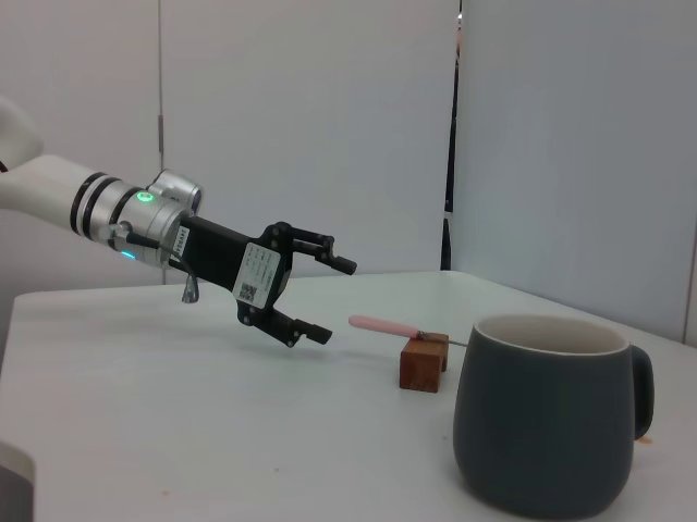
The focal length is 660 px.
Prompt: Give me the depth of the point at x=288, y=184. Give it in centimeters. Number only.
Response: 89.2

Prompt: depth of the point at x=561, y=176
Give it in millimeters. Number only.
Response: 805

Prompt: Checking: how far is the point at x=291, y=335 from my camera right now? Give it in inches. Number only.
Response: 22.1

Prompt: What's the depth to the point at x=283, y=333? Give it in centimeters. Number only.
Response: 56.0

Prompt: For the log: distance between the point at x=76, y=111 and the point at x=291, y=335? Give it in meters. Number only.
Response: 0.420

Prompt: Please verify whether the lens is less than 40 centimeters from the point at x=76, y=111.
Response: No.

